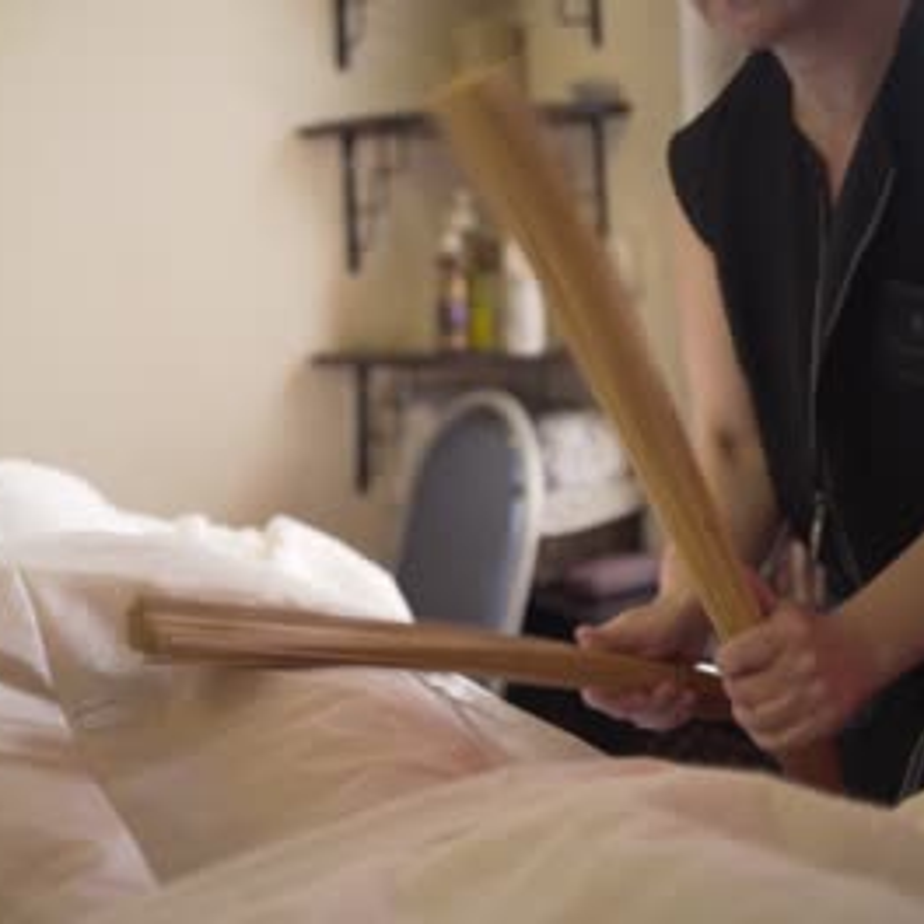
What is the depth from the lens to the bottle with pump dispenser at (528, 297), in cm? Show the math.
Edges: (514, 239), (514, 355)
Real size across the line of sight ~ 21.1 cm
Size in the image = 355 - 239 = 116 px
Focal length ~ 1270 px
Depth = focal length * real size / size in the image = 1270 * 21.1 / 116 = 231.0 cm
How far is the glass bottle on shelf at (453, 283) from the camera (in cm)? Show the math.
Edges: (453, 230), (453, 351)
Real size across the line of sight ~ 22.7 cm
Size in the image = 351 - 230 = 121 px
Depth = focal length * real size / size in the image = 1270 * 22.7 / 121 = 238.3 cm
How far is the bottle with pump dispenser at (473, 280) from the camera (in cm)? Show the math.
Edges: (467, 190), (464, 348)
Real size across the line of sight ~ 30.2 cm
Size in the image = sqrt((467 - 464)**2 + (348 - 190)**2) = 158 px
Depth = focal length * real size / size in the image = 1270 * 30.2 / 158 = 242.7 cm
